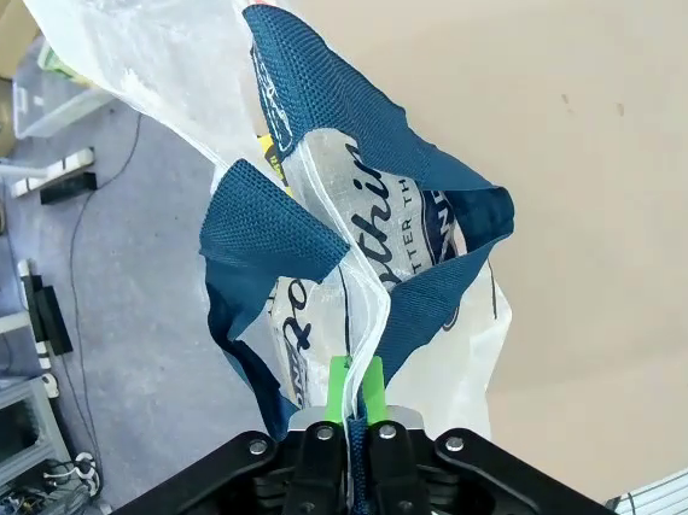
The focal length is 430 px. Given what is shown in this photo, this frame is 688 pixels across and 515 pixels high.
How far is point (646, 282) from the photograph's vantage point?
34.4 cm

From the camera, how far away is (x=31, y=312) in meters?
1.553

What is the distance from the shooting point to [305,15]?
1.227 feet

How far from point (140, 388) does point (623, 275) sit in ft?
5.259

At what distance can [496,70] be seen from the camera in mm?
351

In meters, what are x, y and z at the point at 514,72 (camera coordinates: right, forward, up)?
(0.152, 0.348, 0.168)

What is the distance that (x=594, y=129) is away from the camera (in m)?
0.340

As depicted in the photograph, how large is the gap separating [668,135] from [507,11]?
194mm

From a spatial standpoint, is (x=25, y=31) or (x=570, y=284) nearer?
(x=570, y=284)

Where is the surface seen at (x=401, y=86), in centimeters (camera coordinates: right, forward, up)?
(5.0, 36.8, 15.4)

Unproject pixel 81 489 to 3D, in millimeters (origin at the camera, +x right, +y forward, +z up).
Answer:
(-1178, 1492, -1009)

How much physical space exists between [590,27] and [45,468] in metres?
2.242

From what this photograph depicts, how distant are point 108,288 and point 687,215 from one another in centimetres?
167.2

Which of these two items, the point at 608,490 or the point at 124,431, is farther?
the point at 124,431

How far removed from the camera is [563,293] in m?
0.361

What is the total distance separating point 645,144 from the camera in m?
0.331

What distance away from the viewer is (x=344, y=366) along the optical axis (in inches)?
5.09

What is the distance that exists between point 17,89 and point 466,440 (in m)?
1.972

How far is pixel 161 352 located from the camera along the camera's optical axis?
1.435 m

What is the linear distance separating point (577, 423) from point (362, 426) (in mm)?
365

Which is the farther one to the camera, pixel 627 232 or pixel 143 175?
pixel 143 175
